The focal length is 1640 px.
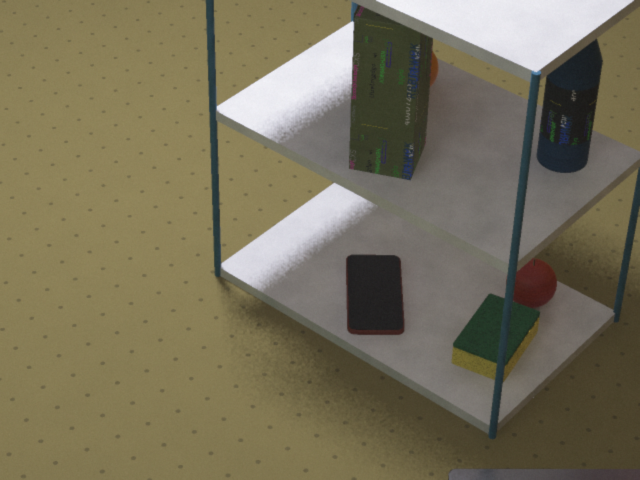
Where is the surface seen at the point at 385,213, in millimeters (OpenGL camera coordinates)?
(89, 36, -2231)

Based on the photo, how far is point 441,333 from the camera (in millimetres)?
2048

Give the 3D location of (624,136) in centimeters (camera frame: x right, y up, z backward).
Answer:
(44.7, 15.2, -240.3)

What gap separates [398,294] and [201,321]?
253 mm

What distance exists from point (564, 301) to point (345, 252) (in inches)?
11.59

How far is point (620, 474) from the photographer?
6.148 feet

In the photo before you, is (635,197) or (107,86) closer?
(635,197)

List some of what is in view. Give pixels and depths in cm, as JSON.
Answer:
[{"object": "sponge", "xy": [485, 337], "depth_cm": 199.2}]

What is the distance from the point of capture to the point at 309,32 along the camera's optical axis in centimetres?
260.6

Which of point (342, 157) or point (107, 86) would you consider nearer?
point (342, 157)

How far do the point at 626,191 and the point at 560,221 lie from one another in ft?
1.660

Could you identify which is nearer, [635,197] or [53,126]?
[635,197]

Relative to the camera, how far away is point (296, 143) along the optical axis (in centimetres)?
192.9

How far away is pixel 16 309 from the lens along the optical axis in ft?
6.859

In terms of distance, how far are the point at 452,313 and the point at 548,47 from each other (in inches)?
20.73

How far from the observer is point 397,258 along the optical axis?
2.146 meters

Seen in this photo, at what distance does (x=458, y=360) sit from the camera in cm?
199.4

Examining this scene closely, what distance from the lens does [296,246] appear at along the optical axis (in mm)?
2174
